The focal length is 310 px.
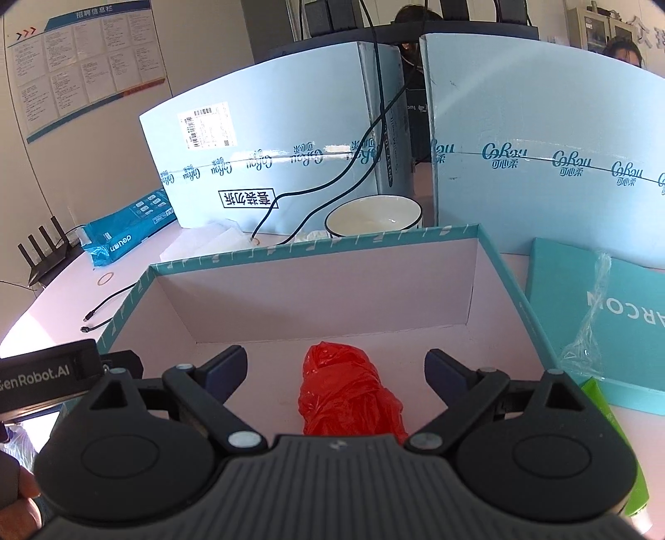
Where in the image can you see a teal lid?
[603, 324]

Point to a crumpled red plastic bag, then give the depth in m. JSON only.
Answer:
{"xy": [349, 391], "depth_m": 0.195}

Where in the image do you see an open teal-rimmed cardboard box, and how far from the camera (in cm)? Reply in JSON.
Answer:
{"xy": [291, 249], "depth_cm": 24.4}

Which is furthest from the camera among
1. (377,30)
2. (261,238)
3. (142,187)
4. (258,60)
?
(258,60)

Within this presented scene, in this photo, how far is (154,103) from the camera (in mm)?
1631

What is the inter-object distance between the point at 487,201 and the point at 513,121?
10.4 cm

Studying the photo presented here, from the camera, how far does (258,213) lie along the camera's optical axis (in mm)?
492

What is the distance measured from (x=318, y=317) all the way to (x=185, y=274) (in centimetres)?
13.2

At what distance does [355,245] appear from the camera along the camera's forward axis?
9.35 inches

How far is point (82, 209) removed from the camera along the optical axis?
1.318 metres

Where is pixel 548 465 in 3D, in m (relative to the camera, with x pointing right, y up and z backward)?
(0.041, -0.037, -0.041)

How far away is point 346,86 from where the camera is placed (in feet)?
0.981

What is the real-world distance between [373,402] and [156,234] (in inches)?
25.41

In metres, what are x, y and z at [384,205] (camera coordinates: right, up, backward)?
(0.060, 0.085, -0.368)

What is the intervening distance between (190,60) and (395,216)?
8.102ft

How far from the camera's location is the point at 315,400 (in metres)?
0.196

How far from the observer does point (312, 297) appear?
27.3cm

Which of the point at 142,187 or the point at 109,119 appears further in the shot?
the point at 142,187

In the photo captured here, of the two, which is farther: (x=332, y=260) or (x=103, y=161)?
(x=103, y=161)

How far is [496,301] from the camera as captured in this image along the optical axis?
0.200 meters

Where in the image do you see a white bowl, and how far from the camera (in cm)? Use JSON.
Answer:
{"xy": [374, 218], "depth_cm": 37.3}
